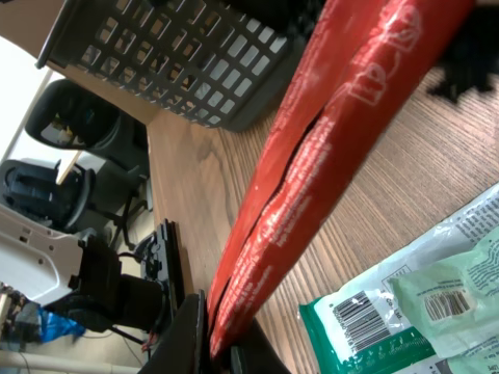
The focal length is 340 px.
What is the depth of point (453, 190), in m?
0.250
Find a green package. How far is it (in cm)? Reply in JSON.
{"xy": [472, 296], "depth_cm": 19.1}
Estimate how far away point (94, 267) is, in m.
0.377
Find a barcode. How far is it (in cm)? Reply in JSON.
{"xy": [359, 318], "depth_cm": 25.3}
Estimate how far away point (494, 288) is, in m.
0.183
